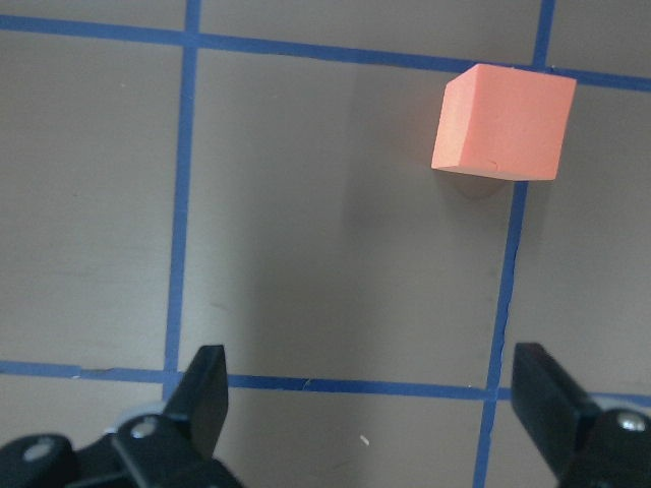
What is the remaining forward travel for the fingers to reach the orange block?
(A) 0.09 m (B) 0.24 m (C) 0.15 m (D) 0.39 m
(C) 0.15 m
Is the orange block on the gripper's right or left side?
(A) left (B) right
(B) right
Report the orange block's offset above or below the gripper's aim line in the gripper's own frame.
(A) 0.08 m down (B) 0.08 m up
(B) 0.08 m up
